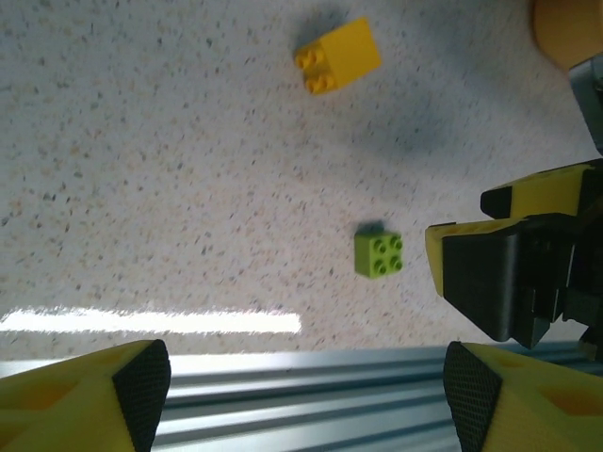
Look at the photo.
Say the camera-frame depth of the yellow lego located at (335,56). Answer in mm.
221

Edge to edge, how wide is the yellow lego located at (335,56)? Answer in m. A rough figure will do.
0.03

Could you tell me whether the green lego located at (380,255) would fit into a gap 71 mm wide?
Yes.

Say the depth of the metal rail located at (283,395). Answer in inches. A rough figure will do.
11

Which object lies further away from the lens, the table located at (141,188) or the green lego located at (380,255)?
green lego

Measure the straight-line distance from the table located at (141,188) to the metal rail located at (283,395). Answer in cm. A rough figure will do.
19

